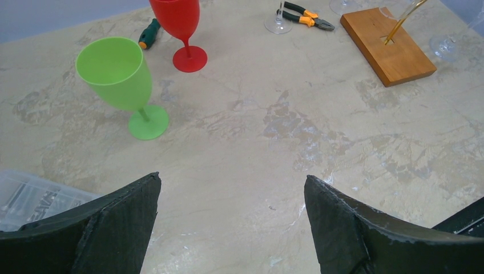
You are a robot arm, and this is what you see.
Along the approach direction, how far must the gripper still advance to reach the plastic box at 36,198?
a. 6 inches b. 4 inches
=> b. 4 inches
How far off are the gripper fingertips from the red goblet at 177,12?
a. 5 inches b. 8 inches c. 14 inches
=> c. 14 inches
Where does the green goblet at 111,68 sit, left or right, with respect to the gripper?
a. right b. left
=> b. left
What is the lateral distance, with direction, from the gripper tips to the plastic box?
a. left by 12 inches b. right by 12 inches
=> a. left by 12 inches
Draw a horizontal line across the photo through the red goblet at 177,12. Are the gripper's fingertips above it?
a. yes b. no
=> b. no
